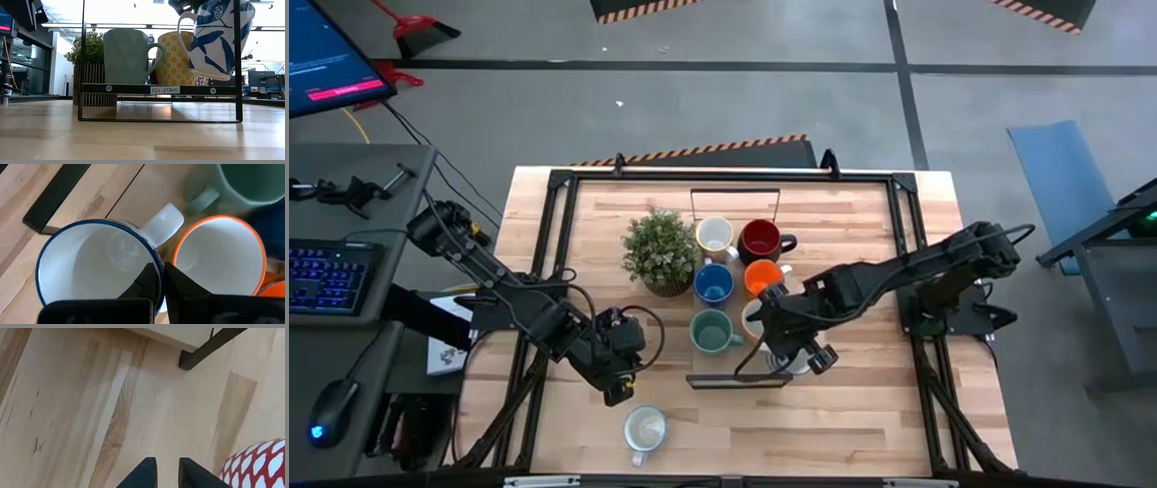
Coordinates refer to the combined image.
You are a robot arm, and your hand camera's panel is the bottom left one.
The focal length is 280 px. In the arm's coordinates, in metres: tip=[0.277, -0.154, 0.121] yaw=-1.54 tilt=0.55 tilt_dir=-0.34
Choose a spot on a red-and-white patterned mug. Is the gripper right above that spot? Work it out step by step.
Red-and-white patterned mug: pixel (263, 479)
Where the gripper would land: (125, 468)
Gap right in the image: about 0.077 m
Gap up in the image: about -0.006 m
Image right, in the arm's axes = (cos(yaw), sin(yaw)) = (cos(-1.54), sin(-1.54)) = (0.031, -1.000)
Image up, in the arm's axes = (-sin(yaw), cos(yaw)) = (1.000, 0.031)
Move = gap right * image right + gap up * image up = 0.077 * (0.031, -1.000) + (-0.006) * (1.000, 0.031) = (-0.004, -0.077) m
Goal = tip + move = (0.277, -0.154) + (-0.004, -0.077) = (0.273, -0.231) m
Distance to move = sqrt((-0.004)^2 + (-0.077)^2) = 0.077 m
Lined up (within 0.02 m)? 0.077 >= 0.02, so no
